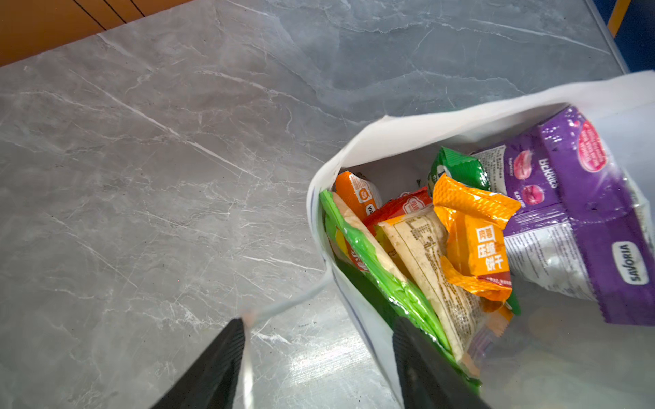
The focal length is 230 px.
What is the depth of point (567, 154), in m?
0.14
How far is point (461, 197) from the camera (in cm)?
16.0
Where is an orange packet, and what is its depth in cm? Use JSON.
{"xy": [474, 212], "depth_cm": 15.9}
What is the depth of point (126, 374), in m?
0.33
